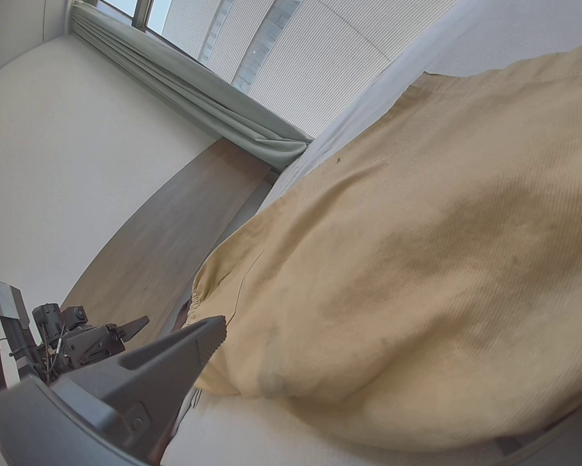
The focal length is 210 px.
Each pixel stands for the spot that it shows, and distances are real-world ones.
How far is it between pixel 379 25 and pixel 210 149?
111.8 cm

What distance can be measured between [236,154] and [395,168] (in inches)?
50.61

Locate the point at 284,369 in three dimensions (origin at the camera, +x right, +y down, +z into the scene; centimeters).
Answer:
(-0.4, 5.4, 7.7)

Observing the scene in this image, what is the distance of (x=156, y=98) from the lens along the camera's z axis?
116.6cm

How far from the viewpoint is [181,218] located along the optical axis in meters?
0.97

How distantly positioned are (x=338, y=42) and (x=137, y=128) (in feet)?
3.93

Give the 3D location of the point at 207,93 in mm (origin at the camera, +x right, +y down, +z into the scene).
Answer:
(-494, -766, 1027)

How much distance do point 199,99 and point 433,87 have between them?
1.29m

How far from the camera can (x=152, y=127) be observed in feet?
3.61

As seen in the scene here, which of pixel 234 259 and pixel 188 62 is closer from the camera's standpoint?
pixel 234 259

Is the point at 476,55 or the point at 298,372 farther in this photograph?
the point at 476,55

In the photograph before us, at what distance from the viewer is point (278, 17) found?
29.85 inches

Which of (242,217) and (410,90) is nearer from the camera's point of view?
(410,90)

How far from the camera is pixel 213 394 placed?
196 mm

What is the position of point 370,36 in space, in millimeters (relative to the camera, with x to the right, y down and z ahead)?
(332, -886, 681)

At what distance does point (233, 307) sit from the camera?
0.20 metres

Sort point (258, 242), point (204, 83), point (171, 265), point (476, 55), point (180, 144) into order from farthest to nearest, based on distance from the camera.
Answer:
point (180, 144), point (204, 83), point (171, 265), point (258, 242), point (476, 55)

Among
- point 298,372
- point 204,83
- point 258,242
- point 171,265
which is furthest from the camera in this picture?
point 204,83

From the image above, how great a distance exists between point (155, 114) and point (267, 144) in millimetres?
782

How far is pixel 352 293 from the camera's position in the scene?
66 mm

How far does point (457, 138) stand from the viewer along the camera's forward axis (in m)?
0.08

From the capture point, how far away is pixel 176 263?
0.88m

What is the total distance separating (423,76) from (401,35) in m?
0.93
